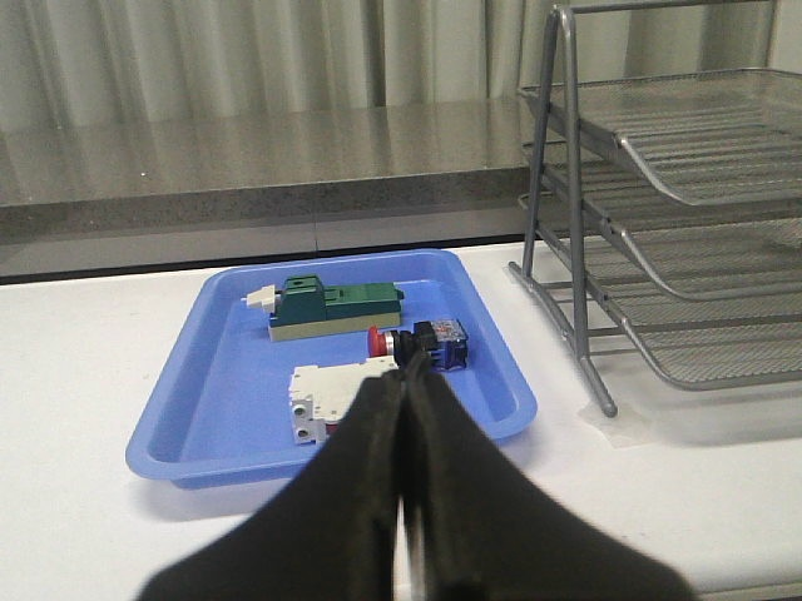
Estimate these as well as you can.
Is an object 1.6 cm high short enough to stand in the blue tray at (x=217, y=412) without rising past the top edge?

Yes

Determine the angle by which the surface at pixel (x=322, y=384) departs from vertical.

89 degrees

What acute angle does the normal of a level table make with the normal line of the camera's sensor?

64 degrees

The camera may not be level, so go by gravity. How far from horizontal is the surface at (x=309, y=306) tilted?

87 degrees

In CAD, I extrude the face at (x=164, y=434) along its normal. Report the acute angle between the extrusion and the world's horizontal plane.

26 degrees

